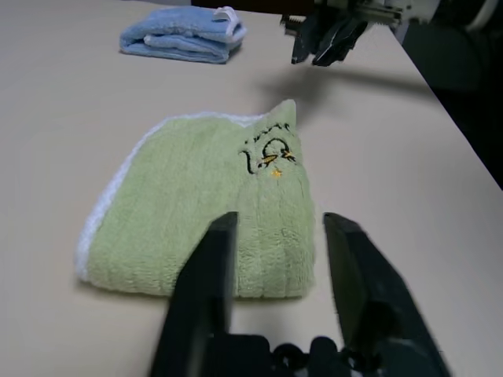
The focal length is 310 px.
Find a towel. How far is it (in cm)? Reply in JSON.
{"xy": [184, 33], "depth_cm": 43.4}
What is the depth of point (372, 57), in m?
0.513
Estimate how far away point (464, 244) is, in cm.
21.8
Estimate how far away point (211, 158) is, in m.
0.234
